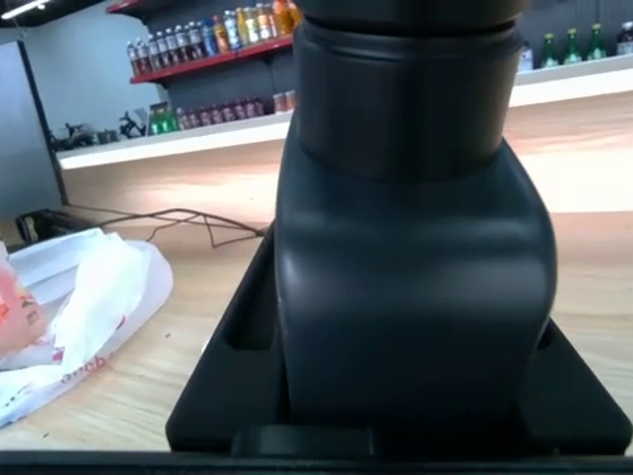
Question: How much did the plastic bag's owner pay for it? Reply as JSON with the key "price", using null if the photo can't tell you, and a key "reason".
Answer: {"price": null, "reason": "The photo does not show what was paid for it."}

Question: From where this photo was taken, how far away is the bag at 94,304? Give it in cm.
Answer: approx. 43.5cm

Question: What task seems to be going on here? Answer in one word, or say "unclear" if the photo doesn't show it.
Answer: Unclear

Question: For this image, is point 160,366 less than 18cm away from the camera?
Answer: no

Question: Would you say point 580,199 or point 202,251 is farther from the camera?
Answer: point 202,251

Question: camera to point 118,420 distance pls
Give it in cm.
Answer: approx. 36.4cm

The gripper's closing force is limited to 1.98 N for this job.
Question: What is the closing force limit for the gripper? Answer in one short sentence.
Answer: The closing force limit is 1.98 N.

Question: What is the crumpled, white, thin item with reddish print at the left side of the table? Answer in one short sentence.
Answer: It is a plastic bag.

